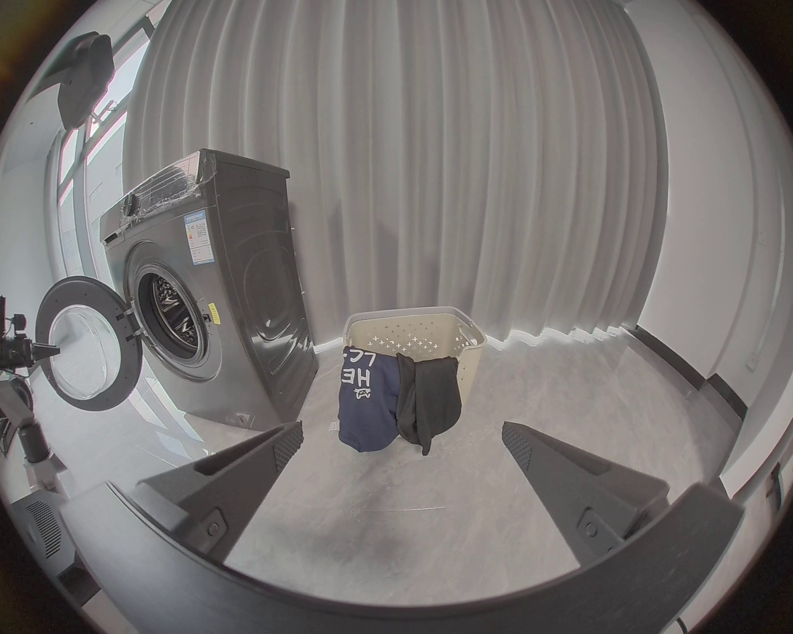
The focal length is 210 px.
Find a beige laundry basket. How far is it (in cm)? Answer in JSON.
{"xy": [439, 331], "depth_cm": 76.9}
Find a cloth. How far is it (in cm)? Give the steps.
Location: (370, 377)
Endpoints: (339, 398), (397, 401)
Size in the image = sqrt((397 - 339)^2 + (401 - 398)^2) = 58 px
True size: about 13.8 cm
Depth = focal length * true size / size in the image = 210 * 13.8 / 58 = 50.0 cm
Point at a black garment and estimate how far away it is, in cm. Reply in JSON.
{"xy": [428, 403], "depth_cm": 50.7}
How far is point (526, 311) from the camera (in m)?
1.103
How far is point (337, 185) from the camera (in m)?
0.755
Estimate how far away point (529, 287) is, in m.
1.034
